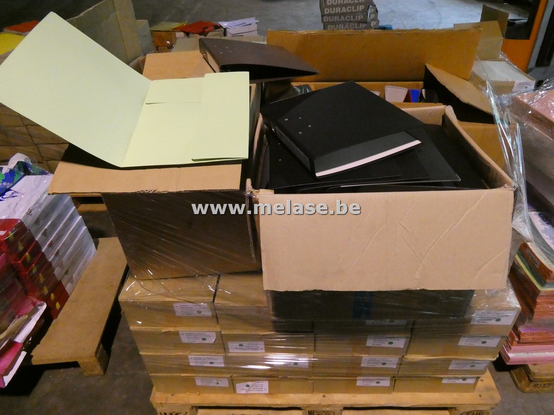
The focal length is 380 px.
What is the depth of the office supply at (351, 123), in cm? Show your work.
Endpoints: (262, 108), (420, 141)
Actual size ≈ 40.8 cm
Size in pixels = √((420 - 262)² + (141 - 108)²) = 161 px
Depth = focal length × actual size / size in pixels = 380 × 40.8 / 161 = 96.3 cm
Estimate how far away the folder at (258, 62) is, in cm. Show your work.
Endpoints: (202, 56), (316, 70)
Actual size ≈ 34.6 cm
Size in pixels = √((316 - 202)² + (70 - 56)²) = 115 px
Depth = focal length × actual size / size in pixels = 380 × 34.6 / 115 = 114.3 cm
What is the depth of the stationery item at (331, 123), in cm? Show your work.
Endpoints: (261, 110), (420, 142)
Actual size ≈ 40.8 cm
Size in pixels = √((420 - 261)² + (142 - 110)²) = 162 px
Depth = focal length × actual size / size in pixels = 380 × 40.8 / 162 = 95.7 cm
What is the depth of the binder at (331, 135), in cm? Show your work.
Endpoints: (262, 109), (420, 142)
Actual size ≈ 40.8 cm
Size in pixels = √((420 - 262)² + (142 - 109)²) = 161 px
Depth = focal length × actual size / size in pixels = 380 × 40.8 / 161 = 96.3 cm
